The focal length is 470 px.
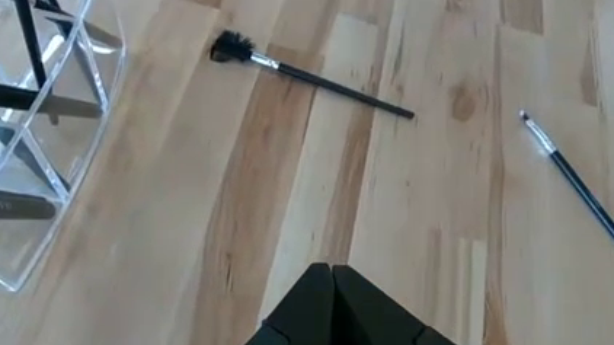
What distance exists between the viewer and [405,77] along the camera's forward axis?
1.199ft

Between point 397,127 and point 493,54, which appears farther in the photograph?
point 493,54

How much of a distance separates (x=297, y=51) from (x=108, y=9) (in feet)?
0.468

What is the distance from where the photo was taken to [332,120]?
0.334m

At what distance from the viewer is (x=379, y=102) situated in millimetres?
344

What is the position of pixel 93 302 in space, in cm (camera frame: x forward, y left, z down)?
(24.7, 11.6, 7.0)

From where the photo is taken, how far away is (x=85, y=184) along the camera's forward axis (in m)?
0.280

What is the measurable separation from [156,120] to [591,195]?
30.4 cm

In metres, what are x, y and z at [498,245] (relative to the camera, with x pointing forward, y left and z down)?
(0.305, -0.124, 0.047)

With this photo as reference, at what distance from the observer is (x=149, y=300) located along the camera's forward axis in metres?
0.252

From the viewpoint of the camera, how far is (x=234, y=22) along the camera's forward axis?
14.38 inches

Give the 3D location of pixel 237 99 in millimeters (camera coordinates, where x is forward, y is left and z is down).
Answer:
(330, 48, -50)

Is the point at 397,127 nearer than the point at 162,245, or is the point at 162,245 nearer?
the point at 162,245

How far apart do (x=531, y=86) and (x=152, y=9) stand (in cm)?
30.0

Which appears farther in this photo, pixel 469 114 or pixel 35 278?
pixel 469 114

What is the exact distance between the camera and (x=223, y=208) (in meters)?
0.287

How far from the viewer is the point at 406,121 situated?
0.344 metres

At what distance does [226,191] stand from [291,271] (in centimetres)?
6.5

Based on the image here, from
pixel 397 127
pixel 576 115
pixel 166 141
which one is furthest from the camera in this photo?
pixel 576 115

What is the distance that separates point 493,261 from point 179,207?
0.200 m

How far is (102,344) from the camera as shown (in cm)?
23.7

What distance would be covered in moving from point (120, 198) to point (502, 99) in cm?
28.7

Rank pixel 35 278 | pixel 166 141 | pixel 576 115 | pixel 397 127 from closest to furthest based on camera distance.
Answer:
1. pixel 35 278
2. pixel 166 141
3. pixel 397 127
4. pixel 576 115
